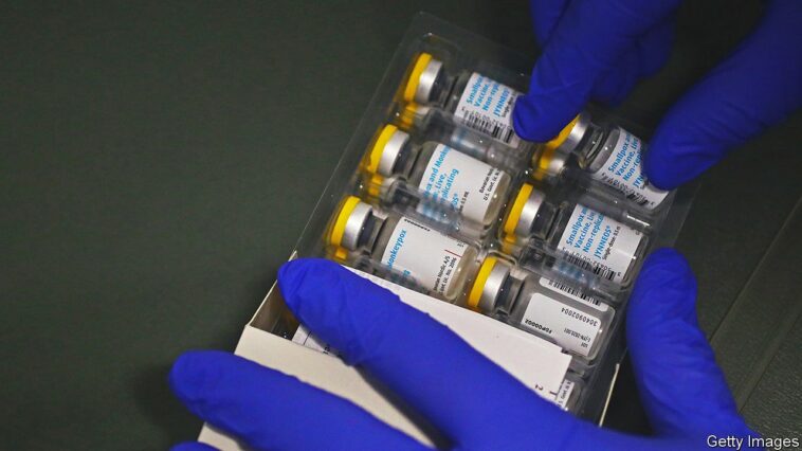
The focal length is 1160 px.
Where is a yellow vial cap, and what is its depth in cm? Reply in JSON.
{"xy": [516, 211], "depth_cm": 29.0}
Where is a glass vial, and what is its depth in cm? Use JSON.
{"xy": [403, 250], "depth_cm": 27.8}
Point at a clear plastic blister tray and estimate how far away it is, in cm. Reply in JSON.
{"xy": [485, 223], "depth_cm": 29.3}
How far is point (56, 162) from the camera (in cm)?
30.6
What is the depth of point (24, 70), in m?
0.31
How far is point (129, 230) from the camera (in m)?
0.30
